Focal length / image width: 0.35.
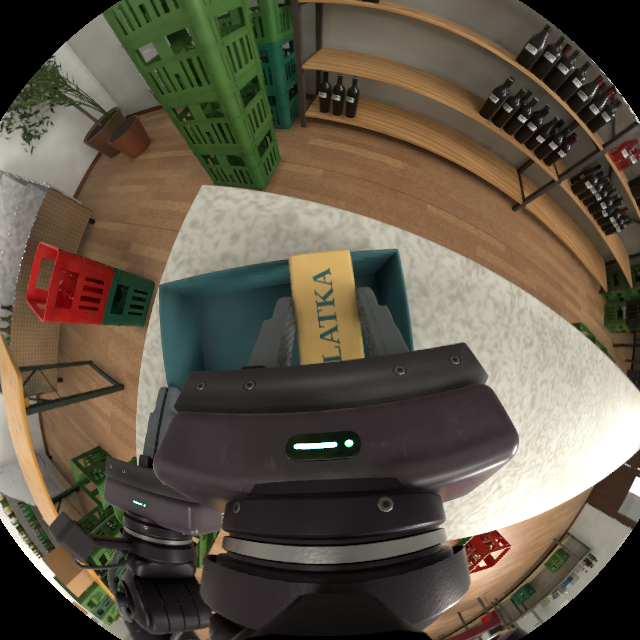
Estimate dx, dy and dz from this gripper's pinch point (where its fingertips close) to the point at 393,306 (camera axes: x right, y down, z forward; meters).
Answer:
(0.071, -0.002, 0.061)

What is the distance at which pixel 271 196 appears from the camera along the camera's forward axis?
0.283 m

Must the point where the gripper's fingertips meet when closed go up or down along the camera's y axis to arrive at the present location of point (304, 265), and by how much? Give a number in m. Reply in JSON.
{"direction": "up", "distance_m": 0.027}

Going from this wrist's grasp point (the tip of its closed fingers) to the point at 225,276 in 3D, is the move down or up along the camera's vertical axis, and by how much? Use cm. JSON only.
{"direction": "up", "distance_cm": 3.1}

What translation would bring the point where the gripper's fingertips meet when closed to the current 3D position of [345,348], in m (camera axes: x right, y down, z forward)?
(0.013, 0.031, -0.010)

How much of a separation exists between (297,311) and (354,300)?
4.0cm

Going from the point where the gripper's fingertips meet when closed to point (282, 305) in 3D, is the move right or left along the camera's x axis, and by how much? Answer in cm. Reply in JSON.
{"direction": "left", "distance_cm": 2.9}

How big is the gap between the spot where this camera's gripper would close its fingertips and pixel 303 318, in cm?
2.1

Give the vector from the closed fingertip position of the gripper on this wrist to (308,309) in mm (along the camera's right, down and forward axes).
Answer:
(-12, 4, -9)

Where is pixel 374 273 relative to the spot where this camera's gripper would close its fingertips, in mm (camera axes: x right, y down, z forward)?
(64, -47, 111)

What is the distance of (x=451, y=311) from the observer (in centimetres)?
27.6

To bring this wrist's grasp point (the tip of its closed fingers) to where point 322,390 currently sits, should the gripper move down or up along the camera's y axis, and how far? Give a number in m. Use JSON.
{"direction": "down", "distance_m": 0.033}

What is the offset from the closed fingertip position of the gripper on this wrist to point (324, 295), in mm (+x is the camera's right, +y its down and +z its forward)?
(-1, -5, -8)

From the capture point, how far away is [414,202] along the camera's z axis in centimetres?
108.8

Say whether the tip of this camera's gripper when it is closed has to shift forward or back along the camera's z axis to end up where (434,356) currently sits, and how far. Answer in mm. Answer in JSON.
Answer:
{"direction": "back", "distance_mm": 92}

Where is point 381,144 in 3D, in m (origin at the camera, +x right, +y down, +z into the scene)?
(0.393, -1.121, 1.111)

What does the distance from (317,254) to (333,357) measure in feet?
0.240

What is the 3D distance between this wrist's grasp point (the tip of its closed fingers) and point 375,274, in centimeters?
13.6

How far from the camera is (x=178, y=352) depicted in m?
0.213

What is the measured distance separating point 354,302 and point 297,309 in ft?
0.130
